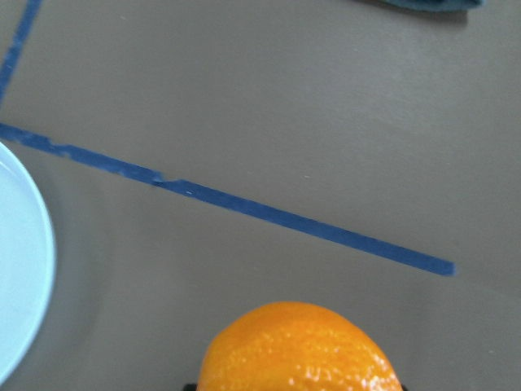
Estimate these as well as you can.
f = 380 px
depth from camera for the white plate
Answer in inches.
9.4 inches
